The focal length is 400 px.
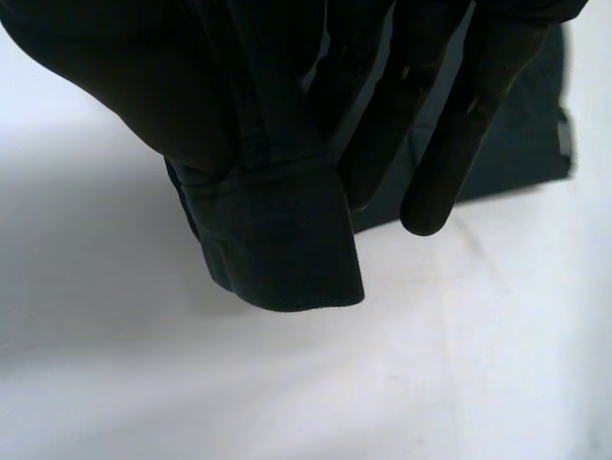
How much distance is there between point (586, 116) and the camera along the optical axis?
39.5 centimetres

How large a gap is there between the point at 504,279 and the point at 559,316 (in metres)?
0.072

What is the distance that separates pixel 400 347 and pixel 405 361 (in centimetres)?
1.0

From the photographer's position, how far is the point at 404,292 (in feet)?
0.882

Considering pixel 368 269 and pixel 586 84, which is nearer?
pixel 368 269

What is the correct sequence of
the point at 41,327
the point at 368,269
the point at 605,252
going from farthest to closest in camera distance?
the point at 605,252
the point at 368,269
the point at 41,327

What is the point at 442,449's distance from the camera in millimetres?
271

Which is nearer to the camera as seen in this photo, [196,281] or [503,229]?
[196,281]

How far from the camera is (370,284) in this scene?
0.259 m

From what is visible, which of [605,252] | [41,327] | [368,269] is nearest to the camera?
[41,327]

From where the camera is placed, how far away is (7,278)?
18.6cm

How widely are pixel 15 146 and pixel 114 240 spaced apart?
65 mm

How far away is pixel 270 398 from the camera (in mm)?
228

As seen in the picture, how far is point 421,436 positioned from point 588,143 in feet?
1.066

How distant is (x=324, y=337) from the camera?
243 millimetres

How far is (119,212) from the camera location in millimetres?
206

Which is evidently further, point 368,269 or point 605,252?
point 605,252

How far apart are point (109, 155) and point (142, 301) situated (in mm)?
78

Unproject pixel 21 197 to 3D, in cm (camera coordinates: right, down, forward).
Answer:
(-13.8, -1.6, 19.1)

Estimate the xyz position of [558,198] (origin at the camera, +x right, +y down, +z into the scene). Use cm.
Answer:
(22.5, -2.8, 35.3)

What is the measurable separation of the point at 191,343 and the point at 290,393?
0.213ft

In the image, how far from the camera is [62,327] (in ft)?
0.630

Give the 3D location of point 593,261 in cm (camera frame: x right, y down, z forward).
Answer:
(26.4, 2.9, 36.6)
